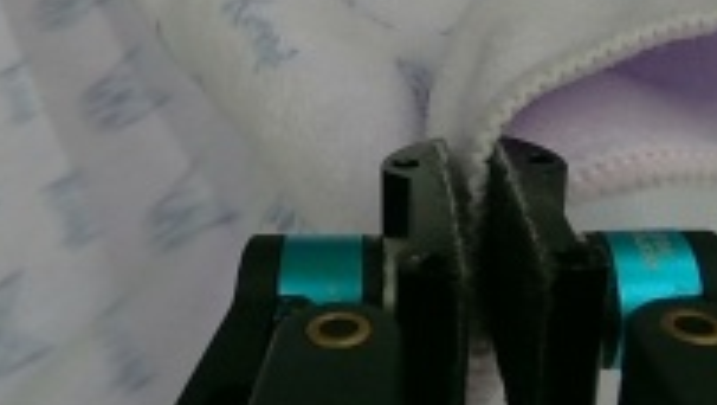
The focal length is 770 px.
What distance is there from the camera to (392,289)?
82mm

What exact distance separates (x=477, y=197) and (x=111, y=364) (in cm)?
12.2

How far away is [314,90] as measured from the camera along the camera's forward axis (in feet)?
0.54

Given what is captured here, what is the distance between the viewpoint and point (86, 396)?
7.62 inches

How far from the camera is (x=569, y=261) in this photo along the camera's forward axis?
79 millimetres

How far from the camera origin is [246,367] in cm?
7.6

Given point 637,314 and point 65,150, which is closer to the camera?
point 637,314

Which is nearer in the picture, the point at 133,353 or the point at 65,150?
the point at 133,353

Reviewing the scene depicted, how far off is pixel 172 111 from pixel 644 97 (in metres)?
0.14

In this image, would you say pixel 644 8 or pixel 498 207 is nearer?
pixel 498 207

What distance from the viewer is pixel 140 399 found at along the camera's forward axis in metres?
0.19

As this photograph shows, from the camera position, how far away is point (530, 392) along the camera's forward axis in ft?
0.27

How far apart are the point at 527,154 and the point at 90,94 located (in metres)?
0.18

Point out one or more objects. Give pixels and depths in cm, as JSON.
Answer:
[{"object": "hem", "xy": [701, 101], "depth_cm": 16.1}]

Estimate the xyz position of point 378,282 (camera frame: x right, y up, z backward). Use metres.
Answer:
(0.002, -0.009, -0.083)

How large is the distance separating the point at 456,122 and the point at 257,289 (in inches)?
2.56

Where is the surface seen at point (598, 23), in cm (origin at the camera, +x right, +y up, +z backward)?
(4.3, 3.2, -13.7)

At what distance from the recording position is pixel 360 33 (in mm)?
177
